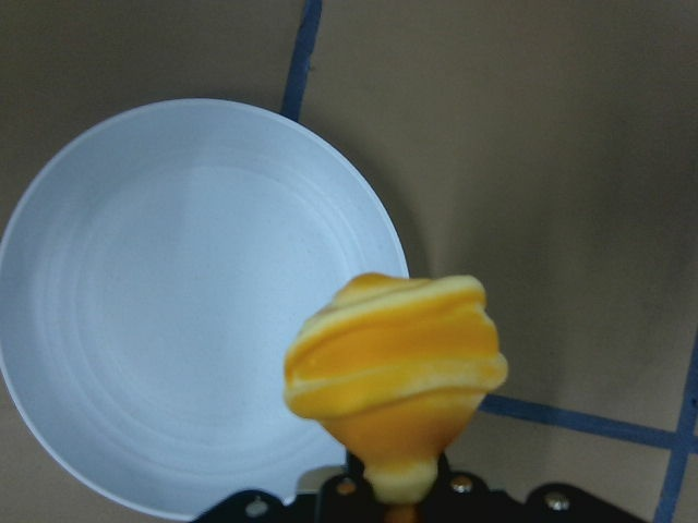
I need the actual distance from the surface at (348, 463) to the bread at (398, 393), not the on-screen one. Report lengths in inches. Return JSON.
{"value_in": 0.9}
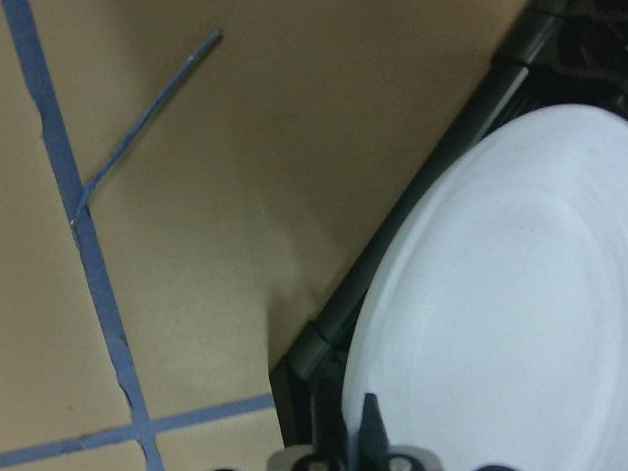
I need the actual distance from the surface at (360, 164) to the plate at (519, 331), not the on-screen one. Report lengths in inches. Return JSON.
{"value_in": 4.3}
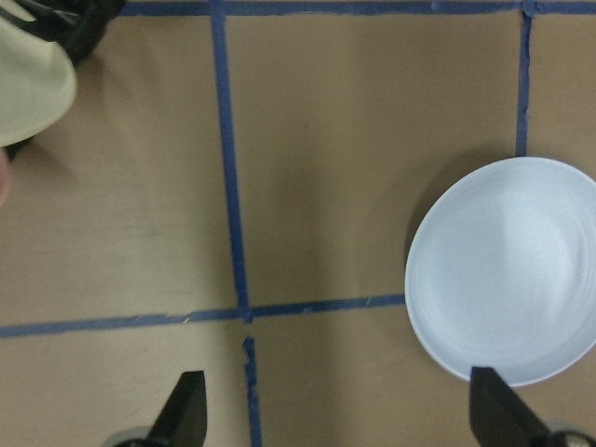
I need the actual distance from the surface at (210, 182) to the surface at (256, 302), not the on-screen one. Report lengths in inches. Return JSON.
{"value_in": 4.4}
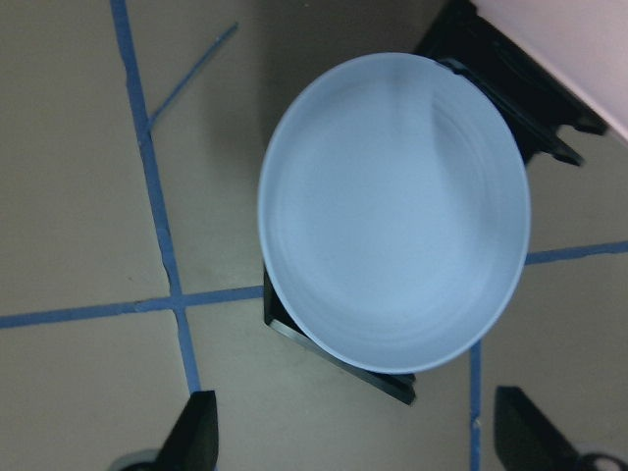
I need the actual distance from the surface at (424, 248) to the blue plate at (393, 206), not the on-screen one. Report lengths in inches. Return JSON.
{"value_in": 1.6}
